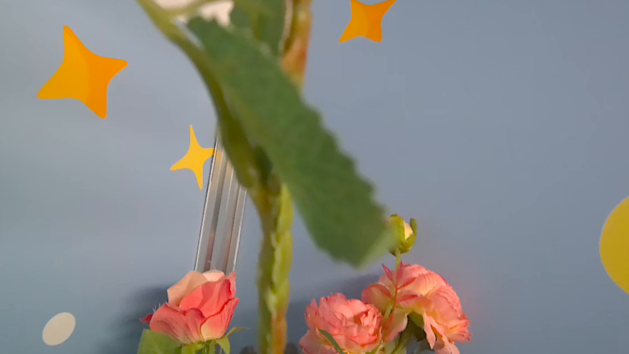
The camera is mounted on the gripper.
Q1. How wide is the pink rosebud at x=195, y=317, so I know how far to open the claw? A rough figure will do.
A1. ~3 in

